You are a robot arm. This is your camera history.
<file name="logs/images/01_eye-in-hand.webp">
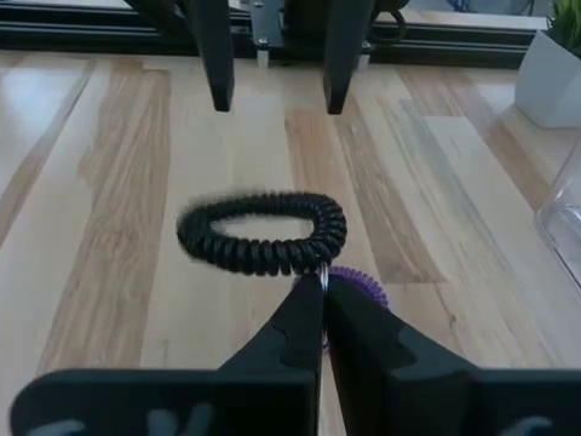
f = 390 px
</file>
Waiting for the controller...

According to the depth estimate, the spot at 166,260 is 23 centimetres from the camera.
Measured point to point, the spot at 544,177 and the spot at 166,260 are 30 centimetres apart.
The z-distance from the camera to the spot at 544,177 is 32 centimetres.
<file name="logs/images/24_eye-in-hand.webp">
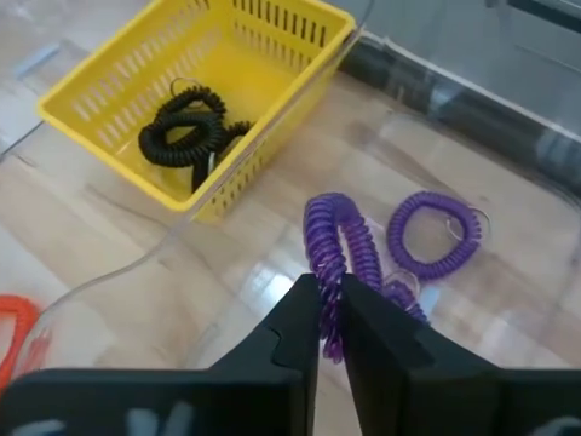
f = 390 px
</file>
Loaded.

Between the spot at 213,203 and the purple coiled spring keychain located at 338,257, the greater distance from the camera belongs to the spot at 213,203.
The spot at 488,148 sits 25 centimetres from the camera.
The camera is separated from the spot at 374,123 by 26 centimetres.
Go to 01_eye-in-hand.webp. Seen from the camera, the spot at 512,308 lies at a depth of 23 centimetres.
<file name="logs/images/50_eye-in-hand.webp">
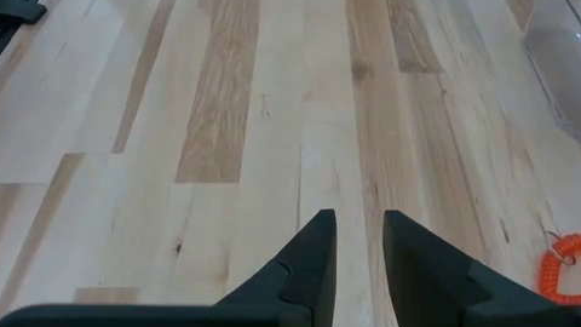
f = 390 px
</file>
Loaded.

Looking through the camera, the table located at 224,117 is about 32 centimetres away.
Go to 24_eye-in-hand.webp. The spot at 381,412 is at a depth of 7 centimetres.
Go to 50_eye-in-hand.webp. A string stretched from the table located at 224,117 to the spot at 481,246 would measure 21 centimetres.
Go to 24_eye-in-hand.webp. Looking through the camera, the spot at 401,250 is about 22 centimetres away.
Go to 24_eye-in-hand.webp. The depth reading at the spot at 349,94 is 27 centimetres.
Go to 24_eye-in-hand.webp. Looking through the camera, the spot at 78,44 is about 31 centimetres away.
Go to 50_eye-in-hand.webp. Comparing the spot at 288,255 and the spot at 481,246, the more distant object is the spot at 481,246.
